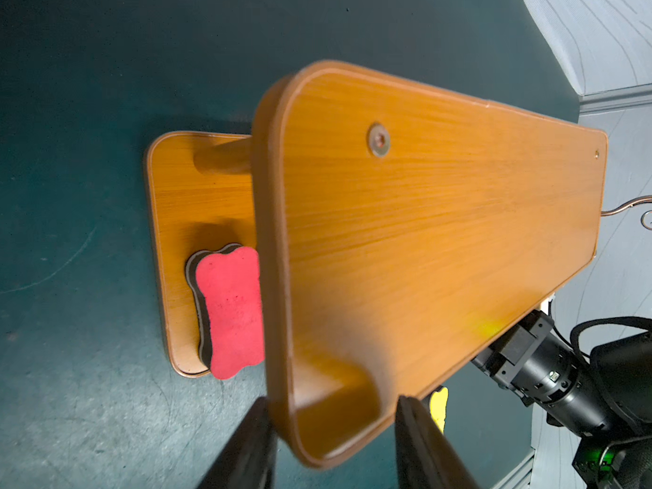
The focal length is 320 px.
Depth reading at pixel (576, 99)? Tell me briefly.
About 62.5 centimetres from the camera.
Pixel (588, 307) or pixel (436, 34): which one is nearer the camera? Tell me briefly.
That's pixel (436, 34).
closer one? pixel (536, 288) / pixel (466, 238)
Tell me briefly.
Looks like pixel (466, 238).
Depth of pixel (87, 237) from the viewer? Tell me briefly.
It's 16.3 centimetres away.
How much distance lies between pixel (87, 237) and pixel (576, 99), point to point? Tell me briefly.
Roughly 83.3 centimetres in a straight line.
